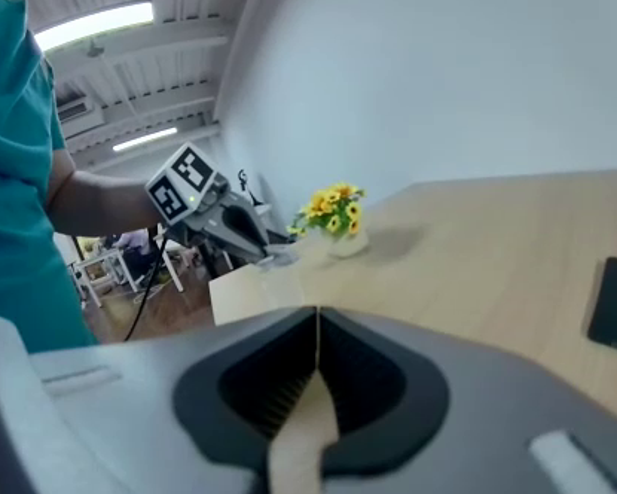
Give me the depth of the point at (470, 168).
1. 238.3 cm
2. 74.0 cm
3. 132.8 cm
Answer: 2
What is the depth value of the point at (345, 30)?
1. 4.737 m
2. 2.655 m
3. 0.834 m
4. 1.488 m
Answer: 3
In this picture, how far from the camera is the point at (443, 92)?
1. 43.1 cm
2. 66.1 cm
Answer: 2
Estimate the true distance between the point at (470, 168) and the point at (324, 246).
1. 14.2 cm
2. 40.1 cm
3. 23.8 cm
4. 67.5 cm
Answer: 4
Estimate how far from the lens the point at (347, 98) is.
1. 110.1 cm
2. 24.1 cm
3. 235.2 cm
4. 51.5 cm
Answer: 1
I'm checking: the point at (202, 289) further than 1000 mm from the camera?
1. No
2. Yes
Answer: 2
